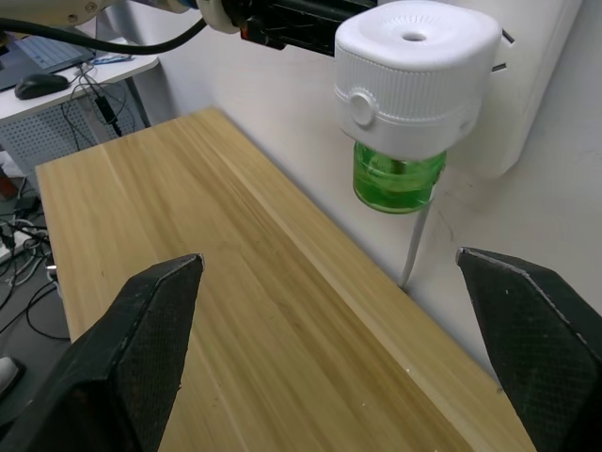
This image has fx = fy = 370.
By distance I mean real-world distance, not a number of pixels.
need distance the spot at pixel (97, 174) to the spot at pixel (278, 408)
Reply in plain English.
approx 16.4 inches
Is the spot at pixel (373, 376) nearer the camera than the spot at pixel (516, 361), or is it the reverse? Reply in plain English.
The spot at pixel (516, 361) is closest.
Estimate the distance between the camera and the spot at pixel (134, 250). Reply in plain English.
Around 16.7 inches.
Please report how much more distance separates the camera from the spot at pixel (47, 168) than from the spot at pixel (451, 405). Reply in plain English.
Roughly 9.4 inches farther from the camera.
What's the 3D distance the spot at pixel (516, 361) to the spot at pixel (373, 376)? Reply in plain English.
Somewhere around 10.4 inches.
Report the depth value at the spot at pixel (278, 408). Reply in plain English.
Depth: 12.0 inches.
how far is the spot at pixel (451, 405) from the spot at pixel (47, 168) in real life
Reply in plain English.
roughly 23.7 inches
